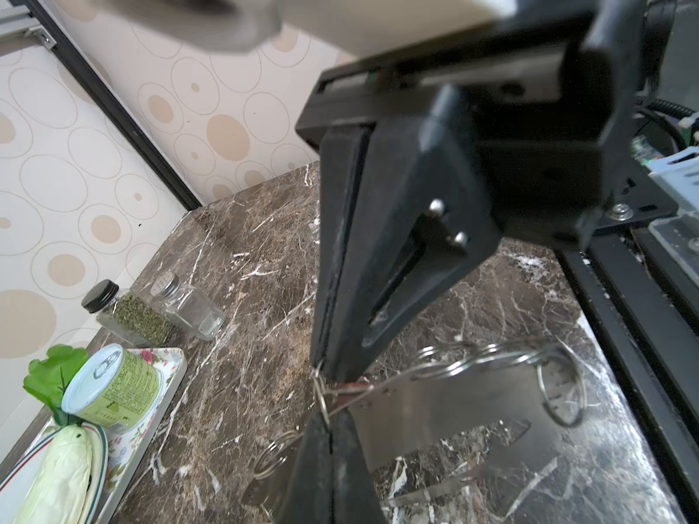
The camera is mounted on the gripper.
* **estimated depth of point (323,88):** 4.6 in
* **estimated depth of point (57,343):** 19.2 in
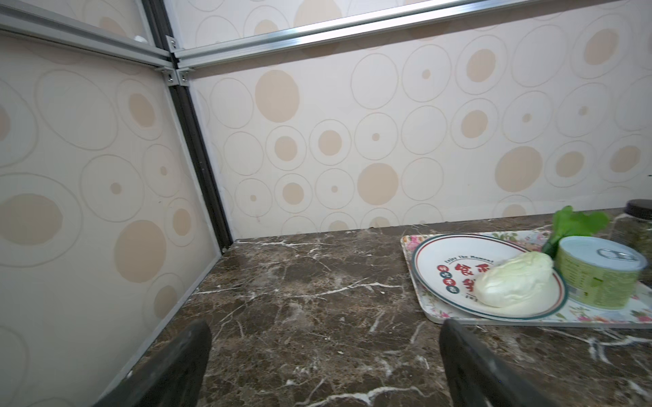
* **estimated depth of point (128,94):** 16.5 in
* **estimated depth of point (504,384):** 2.5 in
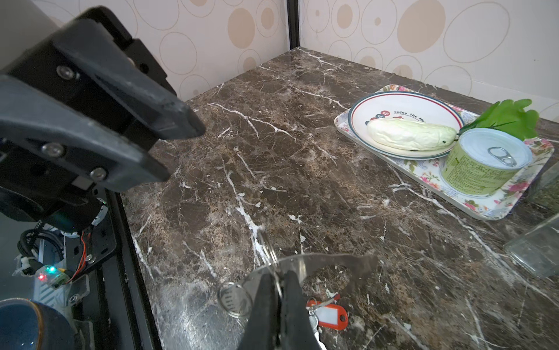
* **estimated depth of point (457,190):** 11.7 in
* **estimated depth of point (510,238):** 10.0 in
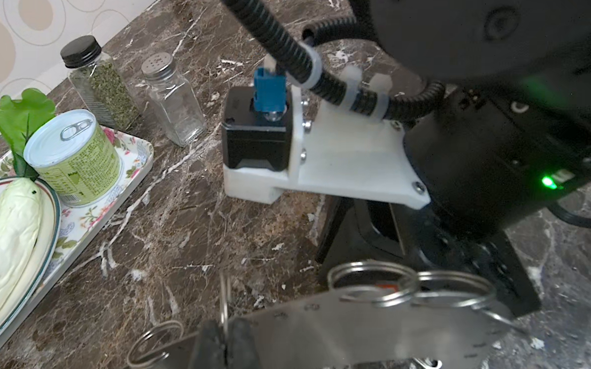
* **estimated depth of point (178,240):** 11.0 in
* **estimated depth of point (431,29):** 3.4 in
